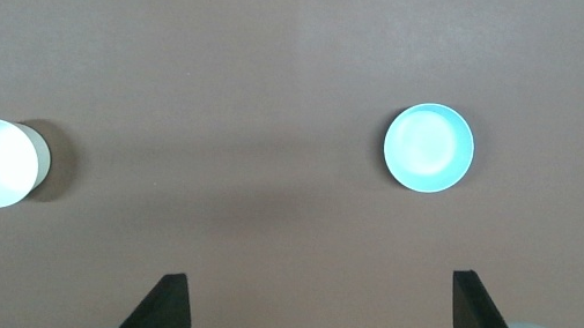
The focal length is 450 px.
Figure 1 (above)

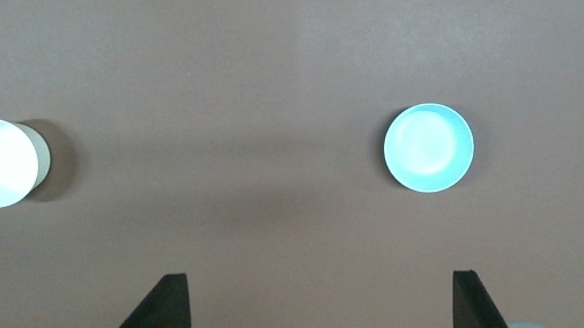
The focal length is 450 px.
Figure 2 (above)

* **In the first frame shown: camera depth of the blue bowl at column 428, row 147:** 64 centimeters
